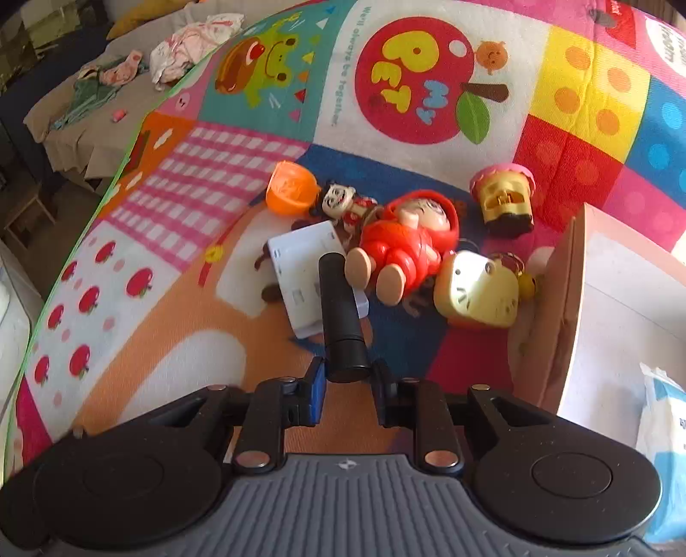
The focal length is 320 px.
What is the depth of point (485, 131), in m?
0.239
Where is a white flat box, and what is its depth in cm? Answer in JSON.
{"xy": [300, 257], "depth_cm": 21.2}
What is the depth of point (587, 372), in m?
0.164
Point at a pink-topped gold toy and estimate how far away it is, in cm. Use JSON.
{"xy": [506, 202], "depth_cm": 21.0}
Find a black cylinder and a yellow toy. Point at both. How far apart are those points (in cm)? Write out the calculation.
Black cylinder: pixel (341, 309), depth ≈ 15.9 cm
Yellow toy: pixel (480, 291), depth ≈ 17.7 cm
Offset in the image plane ≈ 8.2 cm
Depth offset = 17.7 − 15.9 = 1.8 cm
Straight-line distance = √(offset in the image plane² + depth offset²) = √(8.2² + 1.8²) = 8.4 cm
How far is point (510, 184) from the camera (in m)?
0.206
